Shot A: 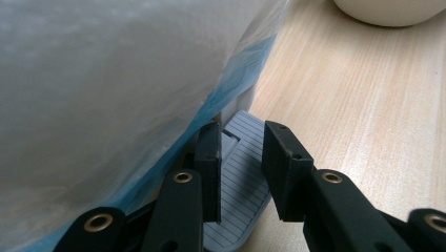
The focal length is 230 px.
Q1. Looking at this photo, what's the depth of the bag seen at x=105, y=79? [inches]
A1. Approximately 1.6 inches

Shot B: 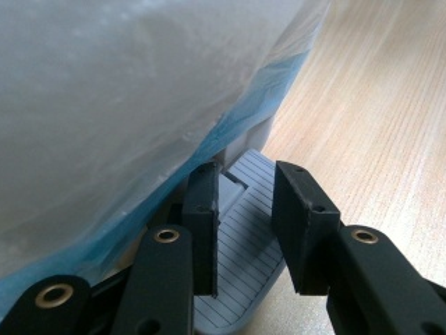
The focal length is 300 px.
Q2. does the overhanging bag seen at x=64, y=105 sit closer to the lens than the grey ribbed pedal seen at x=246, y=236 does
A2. Yes

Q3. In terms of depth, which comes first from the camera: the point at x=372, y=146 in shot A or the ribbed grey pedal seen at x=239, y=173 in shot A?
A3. The ribbed grey pedal seen at x=239, y=173 in shot A

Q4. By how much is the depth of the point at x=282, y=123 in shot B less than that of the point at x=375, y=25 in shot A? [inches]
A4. 1.2 inches

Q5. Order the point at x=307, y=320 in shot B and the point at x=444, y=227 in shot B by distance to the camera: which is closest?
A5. The point at x=307, y=320 in shot B

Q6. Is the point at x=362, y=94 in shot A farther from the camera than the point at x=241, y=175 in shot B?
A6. Yes

